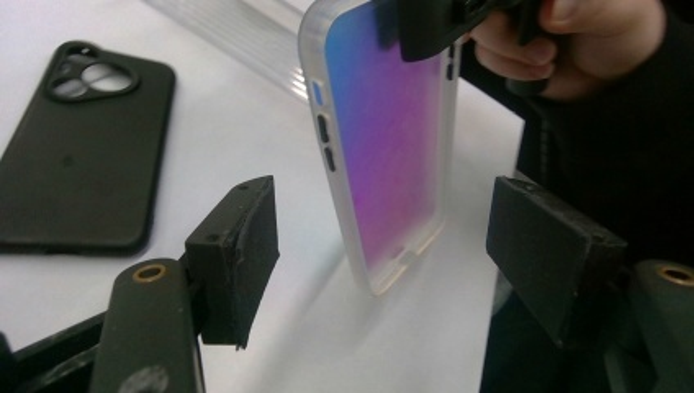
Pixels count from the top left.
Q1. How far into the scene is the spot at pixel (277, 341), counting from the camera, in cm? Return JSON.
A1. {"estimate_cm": 20.2}

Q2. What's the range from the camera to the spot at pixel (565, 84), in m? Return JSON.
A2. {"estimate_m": 0.226}

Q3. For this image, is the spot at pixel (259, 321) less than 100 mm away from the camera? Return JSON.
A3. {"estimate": false}

